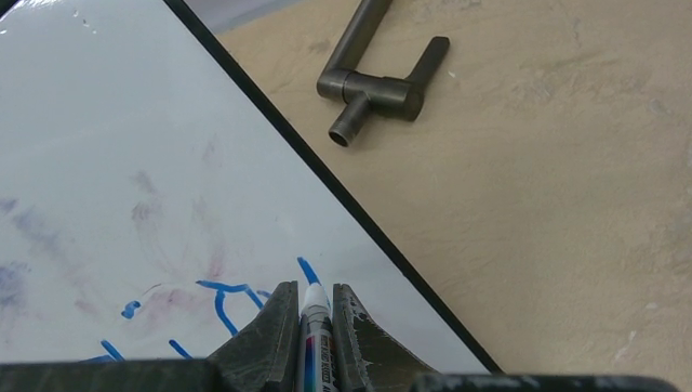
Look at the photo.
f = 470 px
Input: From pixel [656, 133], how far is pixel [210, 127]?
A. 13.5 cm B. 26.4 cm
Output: B. 26.4 cm
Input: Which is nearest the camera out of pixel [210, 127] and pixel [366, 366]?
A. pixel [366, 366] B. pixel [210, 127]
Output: A. pixel [366, 366]
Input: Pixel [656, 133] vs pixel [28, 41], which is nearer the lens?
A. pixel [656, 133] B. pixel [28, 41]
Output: B. pixel [28, 41]
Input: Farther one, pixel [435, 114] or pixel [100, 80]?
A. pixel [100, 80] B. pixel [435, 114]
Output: B. pixel [435, 114]
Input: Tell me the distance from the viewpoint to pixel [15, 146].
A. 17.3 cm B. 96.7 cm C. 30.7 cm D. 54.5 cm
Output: A. 17.3 cm
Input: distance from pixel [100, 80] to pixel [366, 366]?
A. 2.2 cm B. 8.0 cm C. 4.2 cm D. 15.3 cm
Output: D. 15.3 cm
